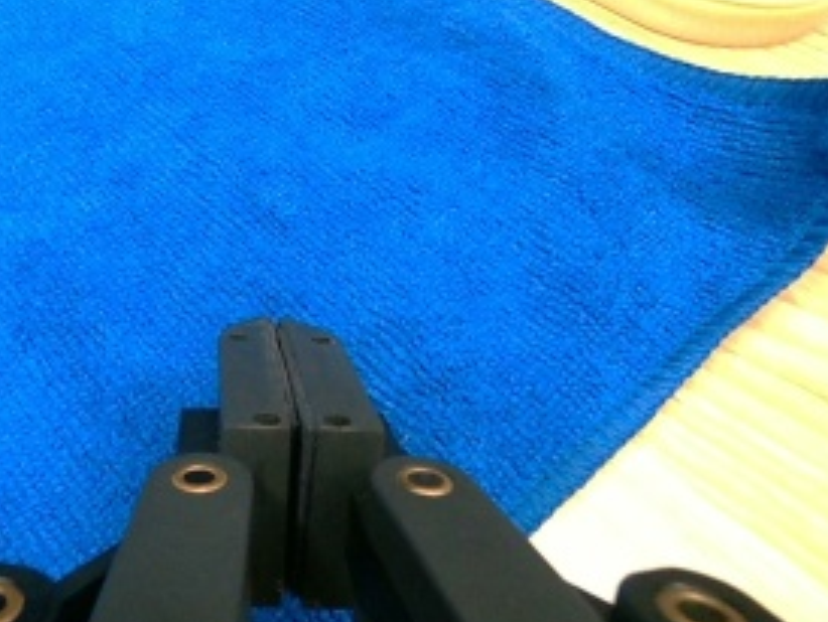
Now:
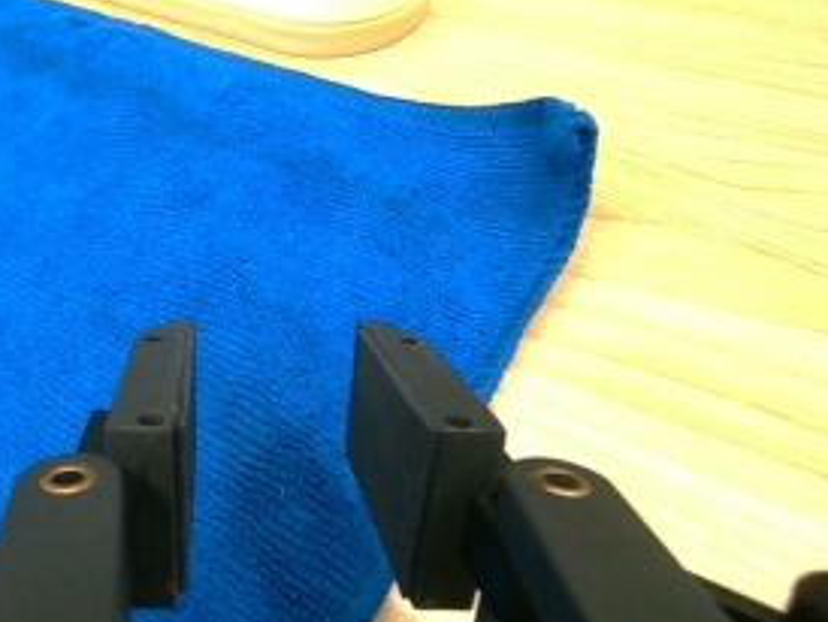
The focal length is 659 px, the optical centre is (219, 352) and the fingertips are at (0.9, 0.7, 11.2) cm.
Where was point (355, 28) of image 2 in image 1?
[740, 12]
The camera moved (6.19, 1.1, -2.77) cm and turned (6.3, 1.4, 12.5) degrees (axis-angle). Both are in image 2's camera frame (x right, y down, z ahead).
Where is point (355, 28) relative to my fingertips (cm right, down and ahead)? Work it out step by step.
In image 1: (740, 12)
Lens distortion: small
With the camera's turn undone = (740, 12) rotated by (-6.3, -1.4, -12.5) degrees = (615, 10)
Disparity in x = 615 - 355 = 260 px
Pixels from centre = 615 - 219 = 396 px
Depth = (focal length * move right - pixels from centre * move ahead) / disparity = (659 * 6.19 - 396 * (-2.77)) / 260 = (4079.21 - (-1096.92)) / 260 = 5176.13 / 260 = 19.9 cm
Right of the camera = (x - centre x) * depth / focal length = (355 - 219) * 19.9 / 659 = 4.1 cm
Down from the camera = (y - centre y) * depth / focal length = (28 - 352) * 19.9 / 659 = -9.8 cm
Offset = (right, down, depth) - fingertips = (4.1, -9.8, 19.9) - (0.9, 0.7, 11.2) = (3.2, -10.5, 8.7) cm
Between the fingers? no
